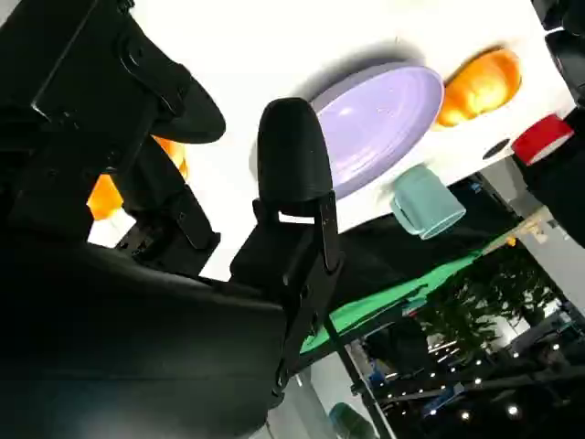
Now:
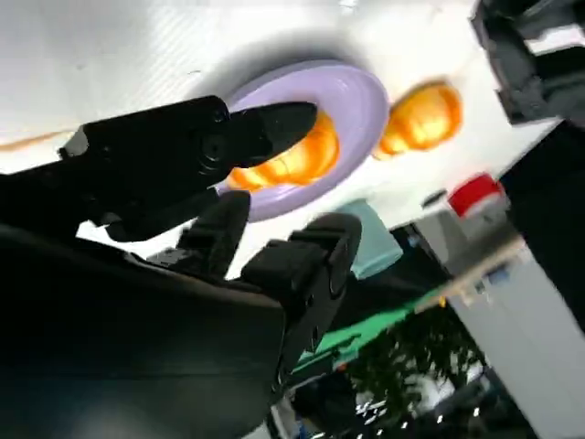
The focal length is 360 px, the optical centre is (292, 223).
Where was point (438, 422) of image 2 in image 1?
[514, 357]
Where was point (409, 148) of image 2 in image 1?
[467, 119]
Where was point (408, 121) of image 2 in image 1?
[463, 94]
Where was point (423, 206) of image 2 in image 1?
[485, 158]
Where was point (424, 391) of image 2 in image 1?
[498, 329]
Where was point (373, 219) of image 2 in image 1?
[433, 182]
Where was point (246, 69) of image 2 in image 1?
[311, 86]
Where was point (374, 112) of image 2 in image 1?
[430, 94]
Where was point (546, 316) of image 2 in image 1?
out of view
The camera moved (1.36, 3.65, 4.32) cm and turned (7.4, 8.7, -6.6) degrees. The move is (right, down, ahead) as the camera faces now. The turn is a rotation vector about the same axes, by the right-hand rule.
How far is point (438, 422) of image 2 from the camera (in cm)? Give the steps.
Same point in image 1: (514, 357)
Lens distortion: small
Without the rotation = (514, 357) rotated by (-7.4, -8.7, 6.6) degrees = (437, 422)
Disparity in x = 437 - 438 = -1 px, too small to triangulate
Depth by eye: about 410.9 cm
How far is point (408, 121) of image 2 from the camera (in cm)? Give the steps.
Same point in image 1: (463, 94)
Lens distortion: small
Without the rotation = (463, 94) rotated by (-7.4, -8.7, 6.6) degrees = (405, 166)
Disparity in y = 166 - 121 = 45 px
Pixels from centre = 166 - 223 = -57 px
Depth = (focal length * move down - pixels from centre * move ahead) / disparity = (360 * 3.65 - (-57) * 4.32) / 45 = (1314 - (-246.24)) / 45 = 1560.24 / 45 = 34.7 cm
